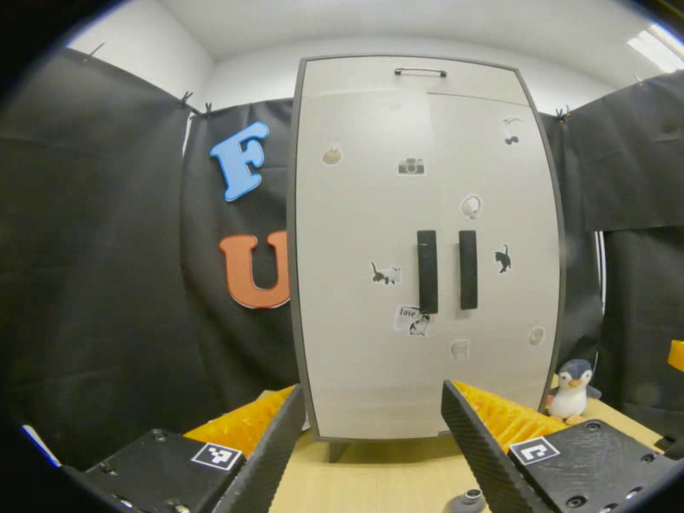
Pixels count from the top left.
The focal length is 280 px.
The distance from the camera to point (304, 202) comes out to 449 millimeters.
Seen from the camera, the toy penguin @ (570, 388) lies at a depth of 446 millimeters.
Of point (181, 135) and the light grey cabinet @ (375, 210), the one farther from the camera is point (181, 135).
Point (224, 114) is at a depth of 992 millimeters.
The distance between the lens and point (582, 312) is 839 millimeters.
The distance separating the light grey cabinet @ (375, 210) and the toy penguin @ (570, 388) is roughly 705 millimeters.
From where the picture was taken, point (335, 78) is about 469 millimeters away.
Point (580, 371) is at a depth of 441 millimeters.
